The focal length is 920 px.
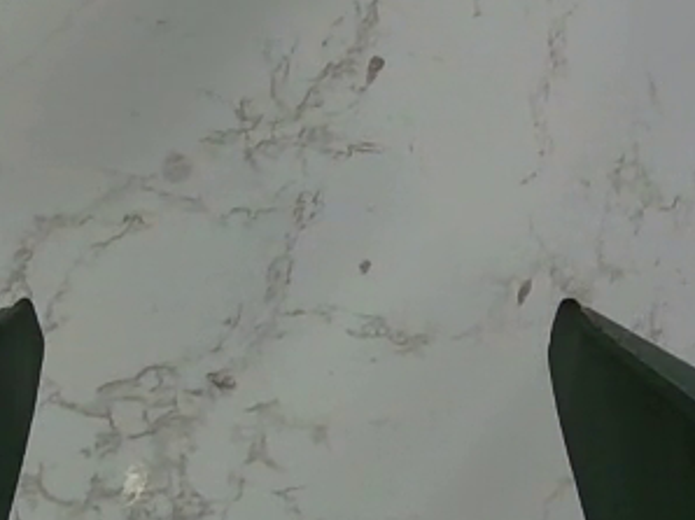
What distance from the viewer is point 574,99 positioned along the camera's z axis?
0.462 metres

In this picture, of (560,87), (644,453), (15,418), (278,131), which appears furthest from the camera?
(560,87)

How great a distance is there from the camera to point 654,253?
46.7 centimetres

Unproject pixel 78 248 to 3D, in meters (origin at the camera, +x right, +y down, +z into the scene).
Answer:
(-0.116, -0.005, 0.389)

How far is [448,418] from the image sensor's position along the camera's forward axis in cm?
42.9

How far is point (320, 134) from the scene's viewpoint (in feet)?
1.389

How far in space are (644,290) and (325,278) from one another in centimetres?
16.5

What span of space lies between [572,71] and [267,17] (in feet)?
0.520

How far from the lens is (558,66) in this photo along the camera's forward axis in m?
0.461

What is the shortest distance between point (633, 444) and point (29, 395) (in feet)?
0.301

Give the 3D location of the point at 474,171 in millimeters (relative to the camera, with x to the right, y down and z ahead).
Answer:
(61, -43, 443)

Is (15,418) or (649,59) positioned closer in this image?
(15,418)

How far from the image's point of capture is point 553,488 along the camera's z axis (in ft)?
1.447

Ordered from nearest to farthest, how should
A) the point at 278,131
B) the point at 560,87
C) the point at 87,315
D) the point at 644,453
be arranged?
the point at 644,453
the point at 87,315
the point at 278,131
the point at 560,87

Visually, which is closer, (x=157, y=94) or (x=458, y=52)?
(x=157, y=94)

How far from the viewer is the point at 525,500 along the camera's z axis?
437mm

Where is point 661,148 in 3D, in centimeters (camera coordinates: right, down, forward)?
(16.1, -5.8, 47.3)

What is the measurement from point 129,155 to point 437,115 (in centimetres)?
14.8

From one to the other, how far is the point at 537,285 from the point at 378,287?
0.264 feet

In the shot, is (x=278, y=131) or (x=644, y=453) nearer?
(x=644, y=453)

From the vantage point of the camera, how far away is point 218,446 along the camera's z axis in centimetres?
39.9

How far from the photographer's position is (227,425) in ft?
1.315

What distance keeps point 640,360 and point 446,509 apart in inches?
12.65
